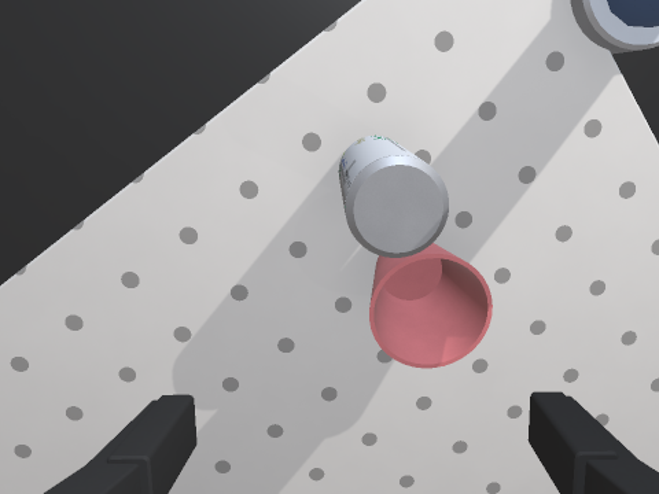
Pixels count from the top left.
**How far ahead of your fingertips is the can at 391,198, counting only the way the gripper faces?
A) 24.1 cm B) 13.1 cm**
B

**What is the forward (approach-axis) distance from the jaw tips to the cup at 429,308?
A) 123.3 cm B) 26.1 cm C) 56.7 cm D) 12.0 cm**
B

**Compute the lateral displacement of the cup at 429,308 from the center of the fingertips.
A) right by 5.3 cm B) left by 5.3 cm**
A

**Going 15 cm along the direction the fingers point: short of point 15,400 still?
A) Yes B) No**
A

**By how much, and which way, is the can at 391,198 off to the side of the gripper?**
right by 1.5 cm

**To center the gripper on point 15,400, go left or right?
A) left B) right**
A

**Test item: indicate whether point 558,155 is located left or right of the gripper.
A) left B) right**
B

